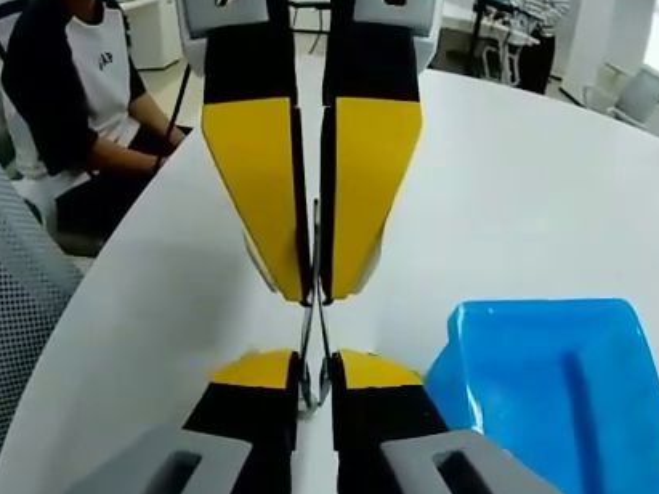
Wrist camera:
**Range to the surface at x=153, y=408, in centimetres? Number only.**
13.9

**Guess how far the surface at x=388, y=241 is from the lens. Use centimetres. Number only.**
23.7

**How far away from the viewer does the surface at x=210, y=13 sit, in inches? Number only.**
2.7

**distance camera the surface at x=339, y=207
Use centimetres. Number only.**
7.4

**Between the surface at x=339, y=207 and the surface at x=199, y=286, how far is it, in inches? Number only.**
5.9

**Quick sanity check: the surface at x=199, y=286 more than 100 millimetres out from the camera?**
yes

